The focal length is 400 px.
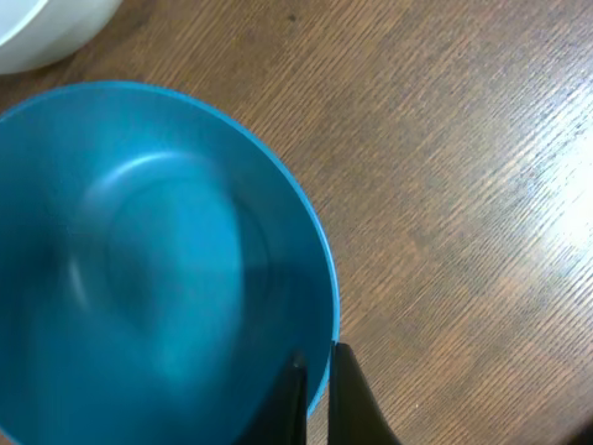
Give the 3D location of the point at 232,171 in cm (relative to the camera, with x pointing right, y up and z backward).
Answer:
(-3.0, 2.4, -19.1)

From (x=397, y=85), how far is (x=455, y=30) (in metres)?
0.036

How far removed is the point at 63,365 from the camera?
0.199 meters

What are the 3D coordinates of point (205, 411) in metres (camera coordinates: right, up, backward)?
(-0.045, -0.094, -0.200)

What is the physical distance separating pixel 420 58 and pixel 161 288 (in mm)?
175

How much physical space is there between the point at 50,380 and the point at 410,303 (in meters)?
0.182

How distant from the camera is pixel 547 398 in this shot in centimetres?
20.8

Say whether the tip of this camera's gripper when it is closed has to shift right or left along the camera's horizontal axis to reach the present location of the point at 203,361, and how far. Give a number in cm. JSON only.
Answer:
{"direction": "left", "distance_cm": 5.1}

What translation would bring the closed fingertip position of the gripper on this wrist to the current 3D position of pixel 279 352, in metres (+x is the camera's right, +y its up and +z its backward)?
(-0.010, -0.028, -0.096)

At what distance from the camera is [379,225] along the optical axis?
205mm

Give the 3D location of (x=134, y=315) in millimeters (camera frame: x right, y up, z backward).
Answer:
(-86, -50, -215)

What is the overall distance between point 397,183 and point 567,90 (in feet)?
0.295

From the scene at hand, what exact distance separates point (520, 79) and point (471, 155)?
0.041 meters

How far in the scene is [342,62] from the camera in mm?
194

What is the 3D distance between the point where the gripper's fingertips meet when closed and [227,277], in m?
0.119

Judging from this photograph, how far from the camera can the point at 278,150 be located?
20.5 cm

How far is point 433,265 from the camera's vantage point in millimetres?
205

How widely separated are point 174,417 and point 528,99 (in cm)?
23.1

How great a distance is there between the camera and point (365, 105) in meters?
0.196

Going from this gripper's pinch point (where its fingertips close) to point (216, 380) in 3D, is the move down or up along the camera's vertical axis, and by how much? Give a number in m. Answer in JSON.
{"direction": "down", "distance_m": 0.046}

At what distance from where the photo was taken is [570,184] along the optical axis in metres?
0.190

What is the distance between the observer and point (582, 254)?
0.195 metres
